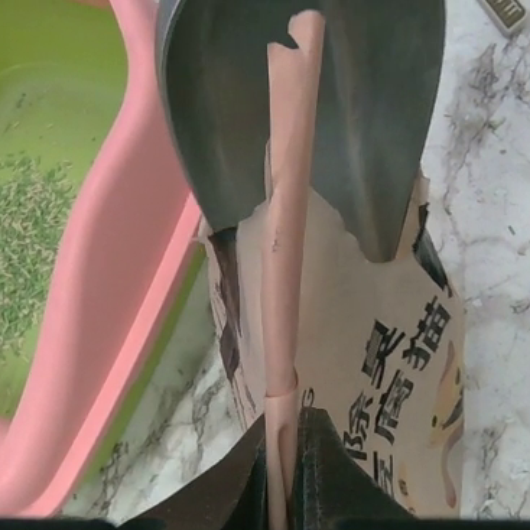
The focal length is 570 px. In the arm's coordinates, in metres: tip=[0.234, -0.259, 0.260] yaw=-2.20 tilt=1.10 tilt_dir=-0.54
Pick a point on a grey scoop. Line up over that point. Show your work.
Grey scoop: at (383, 41)
Going straight down, the gripper lands at: (292, 421)
Error right in the image: about 0.027 m
Error up in the image: about 0.104 m
Image right, in the arm's axes = (cos(yaw), sin(yaw)) = (cos(-2.20), sin(-2.20)) = (-0.589, -0.808)
Image up, in the arm's axes = (-sin(yaw), cos(yaw)) = (0.808, -0.589)
Move = error right * image right + error up * image up = 0.027 * (-0.589, -0.808) + 0.104 * (0.808, -0.589) = (0.068, -0.083) m
Goal = tip + move = (0.234, -0.259) + (0.068, -0.083) = (0.302, -0.342) m
Distance to move = sqrt(0.068^2 + (-0.083)^2) = 0.107 m
Lined up before moving (within 0.02 m)? 0.107 >= 0.02, so no
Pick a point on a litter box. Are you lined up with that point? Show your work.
Litter box: at (28, 213)
Going straight down, the gripper lands at: (292, 421)
Error right in the image: about -0.267 m
Error up in the image: about 0.195 m
Image right, in the arm's axes = (cos(yaw), sin(yaw)) = (cos(-2.20), sin(-2.20)) = (-0.589, -0.808)
Image up, in the arm's axes = (-sin(yaw), cos(yaw)) = (0.808, -0.589)
Move = error right * image right + error up * image up = -0.267 * (-0.589, -0.808) + 0.195 * (0.808, -0.589) = (0.315, 0.101) m
Goal = tip + move = (0.234, -0.259) + (0.315, 0.101) = (0.549, -0.158) m
Distance to move = sqrt(0.315^2 + 0.101^2) = 0.331 m
Lined up (within 0.02 m)? 0.331 >= 0.02, so no
